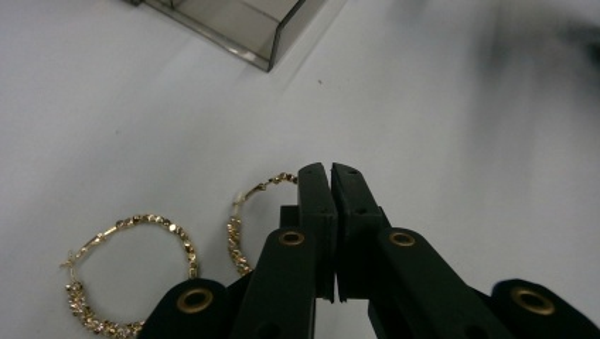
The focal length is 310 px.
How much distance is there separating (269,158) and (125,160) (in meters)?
0.063

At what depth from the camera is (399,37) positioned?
0.201 m

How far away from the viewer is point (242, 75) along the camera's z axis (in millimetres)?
164

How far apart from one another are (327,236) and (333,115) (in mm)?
98

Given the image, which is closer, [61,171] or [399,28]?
[61,171]

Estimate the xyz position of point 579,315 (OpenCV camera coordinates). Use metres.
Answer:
(0.045, 0.024, 0.050)

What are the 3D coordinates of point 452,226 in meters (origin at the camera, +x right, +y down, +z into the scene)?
(0.074, 0.028, 0.150)

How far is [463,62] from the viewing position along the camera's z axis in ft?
0.666

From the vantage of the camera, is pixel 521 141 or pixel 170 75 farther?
pixel 521 141

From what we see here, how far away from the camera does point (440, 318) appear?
49 mm

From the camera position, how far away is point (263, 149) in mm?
148

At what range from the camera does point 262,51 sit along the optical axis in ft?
0.542

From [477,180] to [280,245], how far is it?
0.456ft

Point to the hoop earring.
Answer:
(244,226)

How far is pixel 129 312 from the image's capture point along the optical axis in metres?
0.110

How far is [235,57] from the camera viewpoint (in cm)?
16.8

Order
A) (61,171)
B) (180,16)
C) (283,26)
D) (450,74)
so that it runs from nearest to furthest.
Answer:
1. (61,171)
2. (283,26)
3. (180,16)
4. (450,74)
